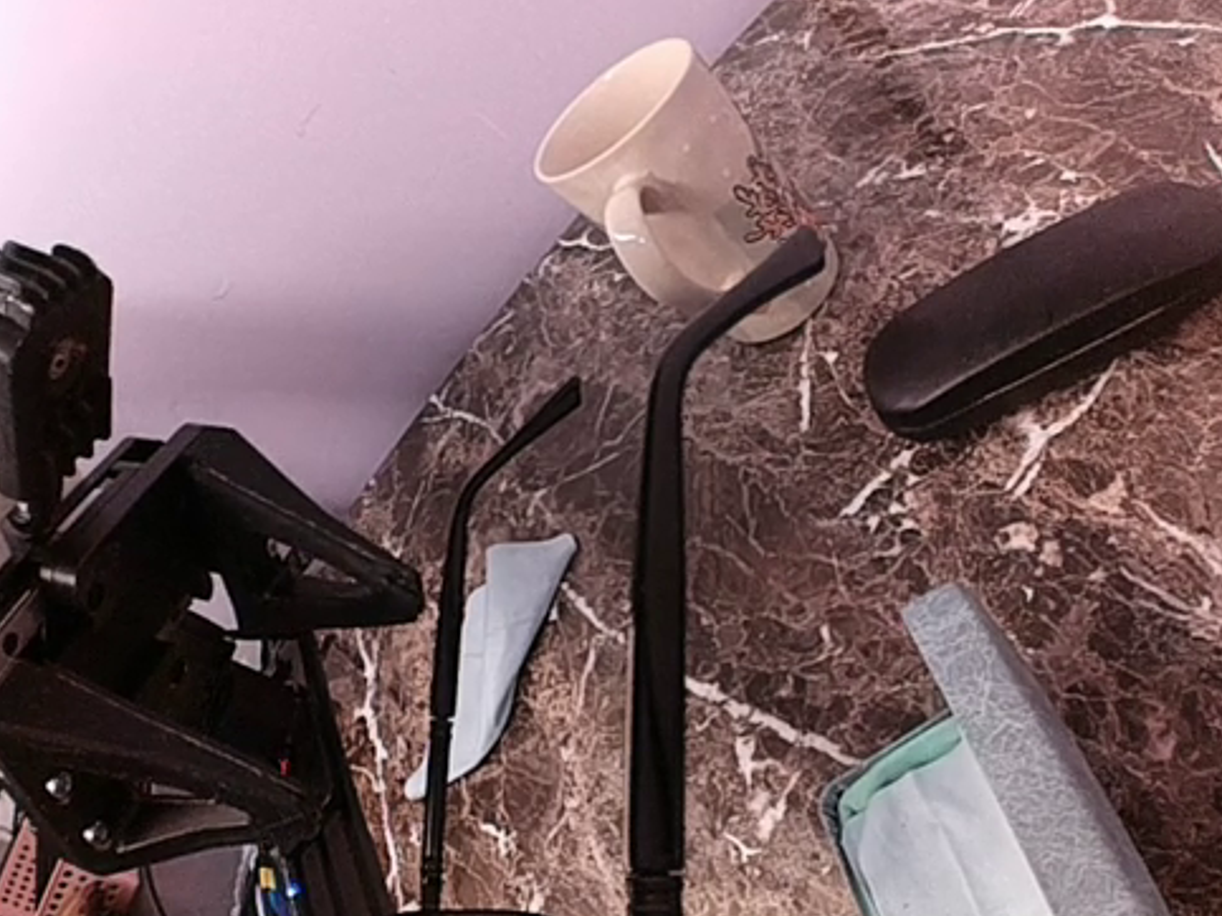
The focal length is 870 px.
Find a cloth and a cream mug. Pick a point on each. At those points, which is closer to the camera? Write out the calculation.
Cloth: pixel (504, 618), depth ≈ 44.1 cm
Cream mug: pixel (656, 155), depth ≈ 33.2 cm
Depths: 33.2 < 44.1
Closer: cream mug
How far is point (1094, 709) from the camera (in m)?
0.245
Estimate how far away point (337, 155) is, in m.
0.599
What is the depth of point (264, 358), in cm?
64.6
